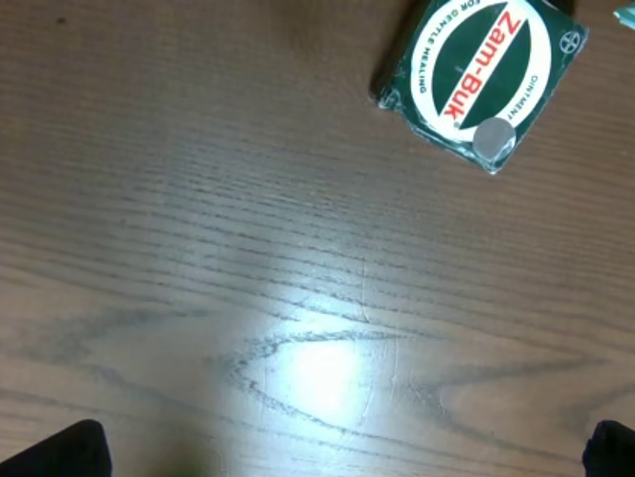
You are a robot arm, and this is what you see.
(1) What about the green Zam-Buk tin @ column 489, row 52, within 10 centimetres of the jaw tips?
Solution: no
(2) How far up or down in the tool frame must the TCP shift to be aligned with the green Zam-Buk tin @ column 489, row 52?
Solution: 6.6 centimetres up
